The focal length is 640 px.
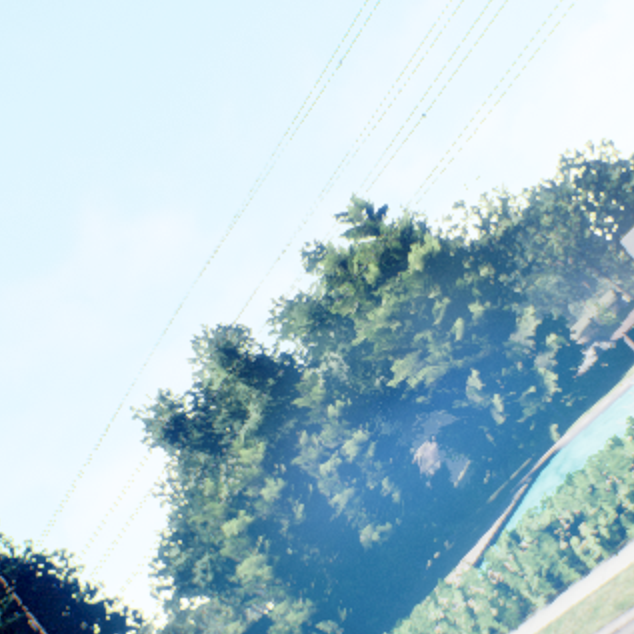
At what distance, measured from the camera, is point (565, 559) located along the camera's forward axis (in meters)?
13.1

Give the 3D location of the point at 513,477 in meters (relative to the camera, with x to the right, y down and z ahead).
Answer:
(15.75, 12.81, 48.32)

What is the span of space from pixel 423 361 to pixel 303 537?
806 inches

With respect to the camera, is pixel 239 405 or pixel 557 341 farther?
pixel 239 405

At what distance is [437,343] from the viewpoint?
159 ft

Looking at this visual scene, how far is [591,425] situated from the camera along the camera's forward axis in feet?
129

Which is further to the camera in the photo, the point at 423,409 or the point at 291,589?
the point at 423,409

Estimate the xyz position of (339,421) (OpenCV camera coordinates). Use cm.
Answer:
(188, 785, 4660)

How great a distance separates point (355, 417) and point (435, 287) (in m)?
11.7

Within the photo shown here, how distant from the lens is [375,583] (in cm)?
3496

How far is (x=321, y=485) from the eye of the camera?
137 feet

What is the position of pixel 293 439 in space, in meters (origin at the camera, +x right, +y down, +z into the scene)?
(-1.66, 10.19, 51.93)

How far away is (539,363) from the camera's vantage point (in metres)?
45.3

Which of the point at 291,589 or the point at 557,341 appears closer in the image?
the point at 291,589

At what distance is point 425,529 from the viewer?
42.6 meters

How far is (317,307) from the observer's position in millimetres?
74583

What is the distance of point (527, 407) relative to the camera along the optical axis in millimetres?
43379

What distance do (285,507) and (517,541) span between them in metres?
25.0

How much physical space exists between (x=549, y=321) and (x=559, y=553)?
38268 mm

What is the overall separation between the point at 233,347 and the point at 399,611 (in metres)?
25.4

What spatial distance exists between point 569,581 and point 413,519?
2657cm

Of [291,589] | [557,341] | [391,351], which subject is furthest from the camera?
[391,351]

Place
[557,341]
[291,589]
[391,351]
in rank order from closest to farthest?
[291,589] → [557,341] → [391,351]
